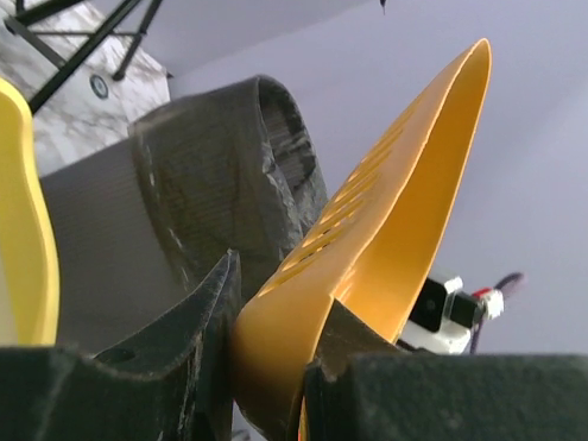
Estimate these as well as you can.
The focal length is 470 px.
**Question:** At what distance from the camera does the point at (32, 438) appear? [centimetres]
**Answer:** 3.0 centimetres

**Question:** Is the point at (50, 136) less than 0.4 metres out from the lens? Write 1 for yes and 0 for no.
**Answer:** 0

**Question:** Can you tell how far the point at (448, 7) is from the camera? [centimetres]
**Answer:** 86.1 centimetres

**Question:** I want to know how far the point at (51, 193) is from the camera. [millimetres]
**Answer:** 447 millimetres

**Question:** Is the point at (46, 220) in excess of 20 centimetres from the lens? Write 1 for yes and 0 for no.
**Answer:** 1

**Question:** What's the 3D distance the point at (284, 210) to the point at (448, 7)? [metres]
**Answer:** 0.694 metres

